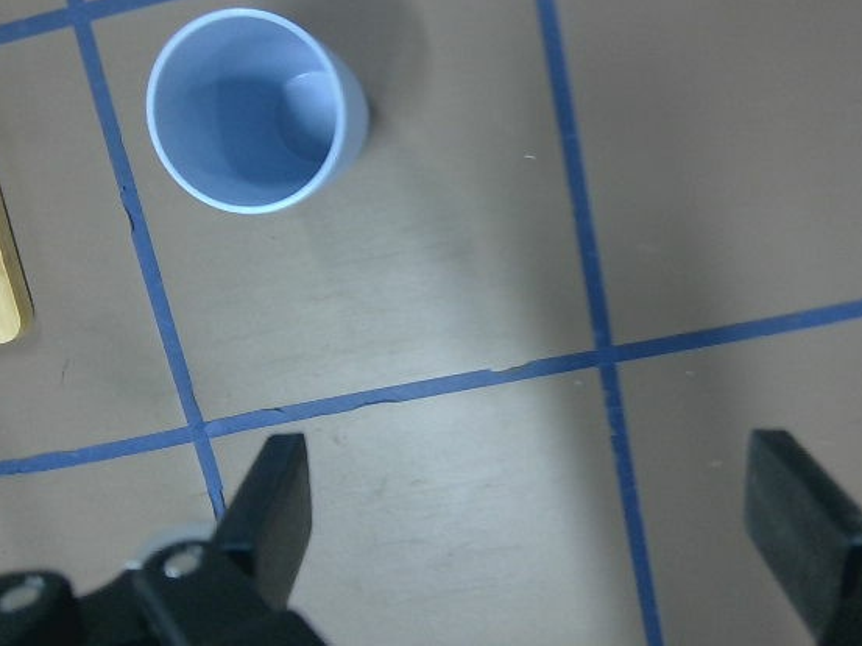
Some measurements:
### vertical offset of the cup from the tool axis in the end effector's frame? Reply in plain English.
That's 73 mm up, gripper frame.

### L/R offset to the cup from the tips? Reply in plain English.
Maybe 129 mm to the left.

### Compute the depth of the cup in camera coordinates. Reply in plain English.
Maybe 373 mm.

